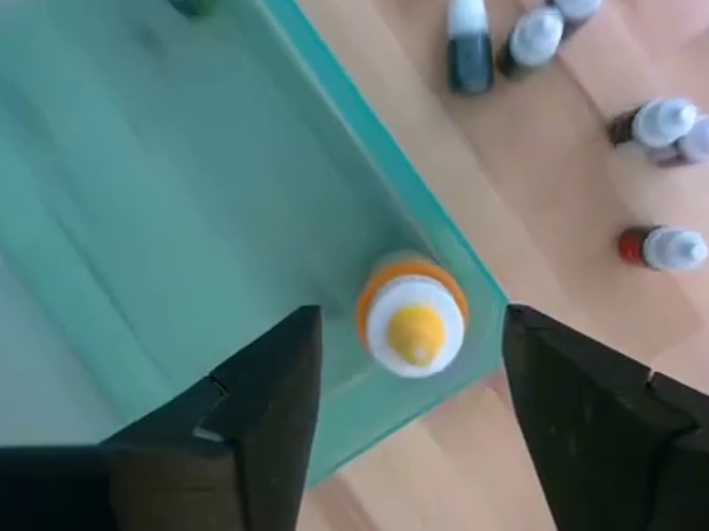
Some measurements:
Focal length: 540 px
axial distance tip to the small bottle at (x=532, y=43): 12 centimetres.
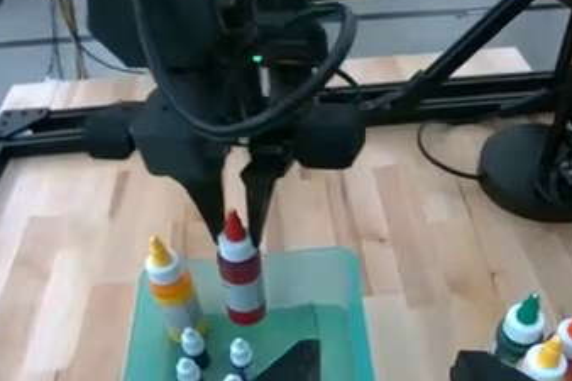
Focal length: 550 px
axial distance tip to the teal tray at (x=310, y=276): 42 centimetres.
